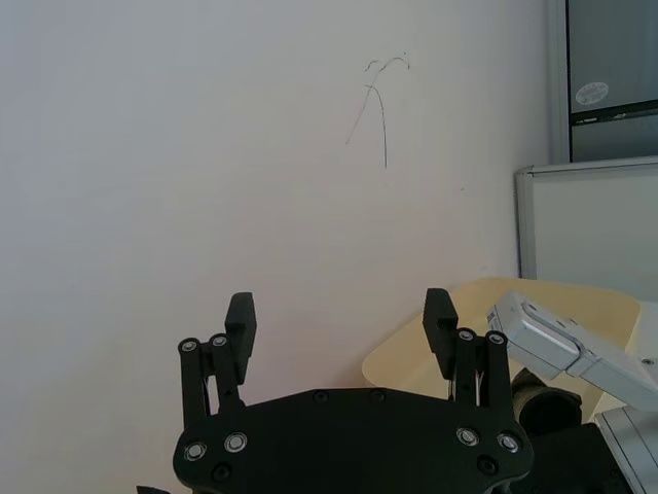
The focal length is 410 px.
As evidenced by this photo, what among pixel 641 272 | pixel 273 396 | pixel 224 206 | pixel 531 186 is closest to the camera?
pixel 224 206

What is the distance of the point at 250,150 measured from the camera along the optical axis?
1.306 ft

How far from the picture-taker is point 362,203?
53.1 cm

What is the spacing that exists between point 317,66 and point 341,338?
32.6cm

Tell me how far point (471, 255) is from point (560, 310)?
173 mm

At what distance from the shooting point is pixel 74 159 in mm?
288

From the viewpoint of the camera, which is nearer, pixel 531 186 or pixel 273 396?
pixel 273 396

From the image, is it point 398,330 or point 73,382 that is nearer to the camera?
point 73,382

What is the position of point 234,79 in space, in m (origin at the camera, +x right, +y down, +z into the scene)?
(-0.088, -0.159, 0.382)

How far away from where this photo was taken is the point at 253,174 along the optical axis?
0.40 metres

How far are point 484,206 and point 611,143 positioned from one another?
42.0 cm

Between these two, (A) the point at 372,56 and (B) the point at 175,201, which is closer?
(B) the point at 175,201

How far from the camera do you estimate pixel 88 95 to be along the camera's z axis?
11.53 inches

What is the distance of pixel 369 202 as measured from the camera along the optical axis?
541 mm

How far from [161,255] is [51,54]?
0.523 ft

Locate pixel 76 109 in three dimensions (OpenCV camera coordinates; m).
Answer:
(-0.180, -0.099, 0.287)

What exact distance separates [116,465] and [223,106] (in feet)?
1.02

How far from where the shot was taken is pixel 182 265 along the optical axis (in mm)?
343

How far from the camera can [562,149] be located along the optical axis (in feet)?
3.27

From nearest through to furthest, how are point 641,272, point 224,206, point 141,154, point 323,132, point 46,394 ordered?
1. point 46,394
2. point 141,154
3. point 224,206
4. point 323,132
5. point 641,272

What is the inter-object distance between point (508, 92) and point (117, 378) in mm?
849

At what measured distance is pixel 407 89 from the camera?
59.4cm

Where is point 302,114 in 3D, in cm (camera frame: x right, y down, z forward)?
(-2.8, -14.8, 44.9)
